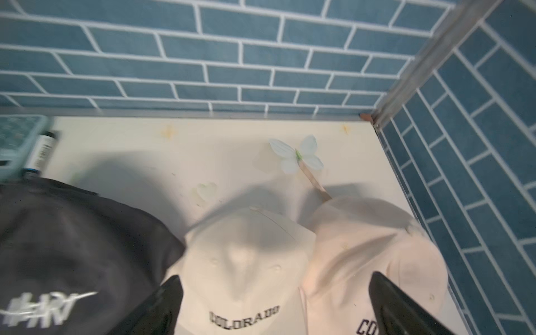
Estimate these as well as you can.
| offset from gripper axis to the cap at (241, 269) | left: 32 mm, down: 85 mm |
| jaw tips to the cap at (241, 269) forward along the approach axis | 73 mm |
